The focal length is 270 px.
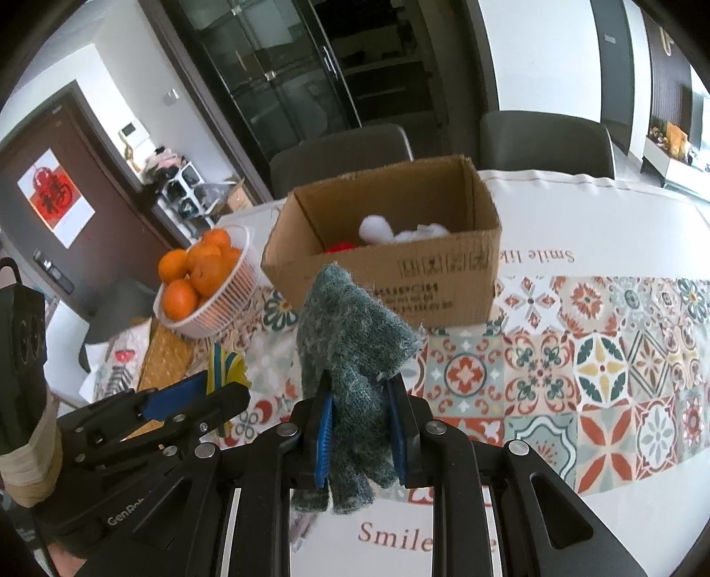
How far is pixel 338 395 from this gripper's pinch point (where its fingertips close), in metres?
0.033

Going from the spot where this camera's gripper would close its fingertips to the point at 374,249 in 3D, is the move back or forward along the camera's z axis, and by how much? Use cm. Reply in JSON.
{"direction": "forward", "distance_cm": 10.1}

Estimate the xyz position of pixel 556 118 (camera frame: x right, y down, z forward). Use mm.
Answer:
(459, -436, 397)

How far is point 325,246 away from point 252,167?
1.544 m

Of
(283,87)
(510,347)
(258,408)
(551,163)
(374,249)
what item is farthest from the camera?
(283,87)

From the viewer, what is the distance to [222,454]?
0.067 m

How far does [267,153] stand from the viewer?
4.915 ft

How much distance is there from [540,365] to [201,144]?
197.6cm

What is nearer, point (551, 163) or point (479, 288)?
point (479, 288)

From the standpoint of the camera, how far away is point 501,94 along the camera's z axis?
0.848 meters

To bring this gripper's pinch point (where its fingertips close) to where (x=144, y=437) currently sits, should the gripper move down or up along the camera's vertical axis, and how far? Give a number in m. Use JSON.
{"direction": "down", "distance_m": 0.020}

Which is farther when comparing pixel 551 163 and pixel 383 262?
pixel 551 163

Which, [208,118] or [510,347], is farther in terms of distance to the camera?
[208,118]

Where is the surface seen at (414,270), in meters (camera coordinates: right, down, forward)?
(0.050, -0.032, 0.247)

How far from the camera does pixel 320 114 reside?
48.82 inches

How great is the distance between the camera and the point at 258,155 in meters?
1.501

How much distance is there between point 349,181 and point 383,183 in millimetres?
44

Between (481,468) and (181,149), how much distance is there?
83.59 inches

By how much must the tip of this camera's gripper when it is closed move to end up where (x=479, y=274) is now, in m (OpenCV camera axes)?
(0.112, -0.066, 0.109)

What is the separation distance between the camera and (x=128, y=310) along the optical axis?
662 millimetres

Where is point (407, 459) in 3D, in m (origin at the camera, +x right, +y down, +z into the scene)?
(0.014, 0.043, 0.068)

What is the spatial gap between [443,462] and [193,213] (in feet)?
6.687

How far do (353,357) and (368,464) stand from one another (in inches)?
1.72

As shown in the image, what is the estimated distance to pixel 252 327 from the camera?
0.438 m

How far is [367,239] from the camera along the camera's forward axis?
32.2cm

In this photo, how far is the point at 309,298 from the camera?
0.157 m

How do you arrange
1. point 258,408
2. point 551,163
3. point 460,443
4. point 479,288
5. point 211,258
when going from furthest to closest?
point 551,163
point 211,258
point 258,408
point 479,288
point 460,443
